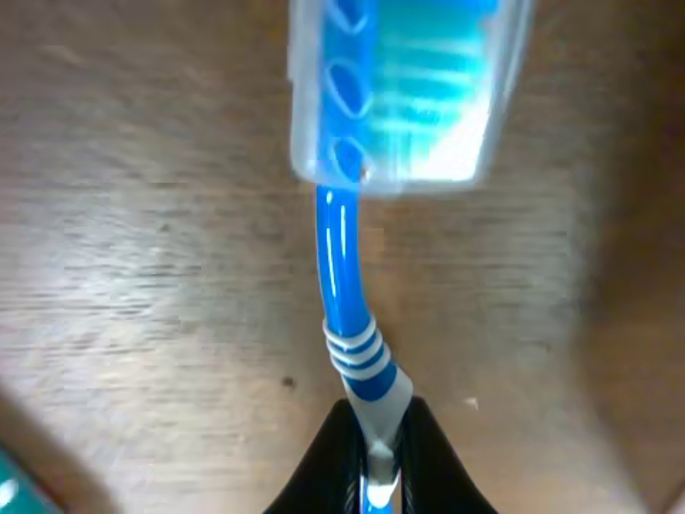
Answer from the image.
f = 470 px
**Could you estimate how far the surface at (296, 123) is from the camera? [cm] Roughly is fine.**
7 cm

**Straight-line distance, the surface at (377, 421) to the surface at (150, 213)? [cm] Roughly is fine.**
5 cm

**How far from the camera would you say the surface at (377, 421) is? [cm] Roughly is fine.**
8 cm

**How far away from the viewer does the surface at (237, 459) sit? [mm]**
127 mm

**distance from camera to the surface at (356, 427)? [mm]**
81 mm

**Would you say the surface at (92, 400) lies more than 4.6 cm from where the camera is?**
yes

